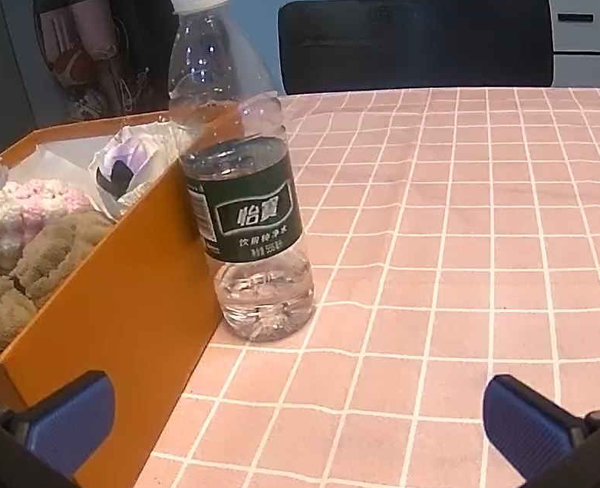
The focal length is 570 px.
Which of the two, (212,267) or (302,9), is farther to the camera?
(302,9)

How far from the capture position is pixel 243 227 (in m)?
0.323

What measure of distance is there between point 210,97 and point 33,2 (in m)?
2.797

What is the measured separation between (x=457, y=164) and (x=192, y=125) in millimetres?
321

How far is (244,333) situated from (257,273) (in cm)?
5.4

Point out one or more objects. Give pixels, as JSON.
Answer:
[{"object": "water bottle", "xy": [243, 182]}]

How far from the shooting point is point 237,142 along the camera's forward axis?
0.299 m

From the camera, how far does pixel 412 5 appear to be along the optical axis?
764mm

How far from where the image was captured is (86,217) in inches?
13.03

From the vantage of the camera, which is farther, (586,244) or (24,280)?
(586,244)

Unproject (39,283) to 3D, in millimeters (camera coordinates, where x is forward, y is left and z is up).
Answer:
(285, 139, -21)

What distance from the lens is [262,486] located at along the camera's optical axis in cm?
27.5

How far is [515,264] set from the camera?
392mm

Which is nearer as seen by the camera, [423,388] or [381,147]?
[423,388]

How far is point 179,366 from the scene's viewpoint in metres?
0.337

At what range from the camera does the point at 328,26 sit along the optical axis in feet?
2.646

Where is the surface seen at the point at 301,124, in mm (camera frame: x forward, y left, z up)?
(703, -1, 147)

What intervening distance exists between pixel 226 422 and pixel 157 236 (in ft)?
0.368
